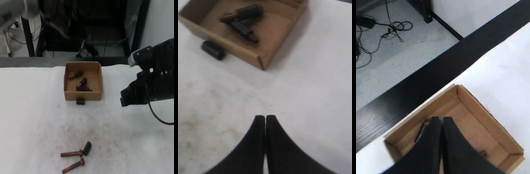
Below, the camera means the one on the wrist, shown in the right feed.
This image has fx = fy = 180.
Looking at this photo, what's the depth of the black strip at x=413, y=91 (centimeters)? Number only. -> 37.2
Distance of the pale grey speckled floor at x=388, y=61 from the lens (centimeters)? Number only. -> 142.4
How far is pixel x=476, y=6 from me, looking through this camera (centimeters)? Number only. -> 109.4
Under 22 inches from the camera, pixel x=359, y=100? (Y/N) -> N.
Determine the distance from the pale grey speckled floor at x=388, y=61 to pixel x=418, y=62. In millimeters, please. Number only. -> 248
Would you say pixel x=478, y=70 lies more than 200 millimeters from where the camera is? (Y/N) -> Y.
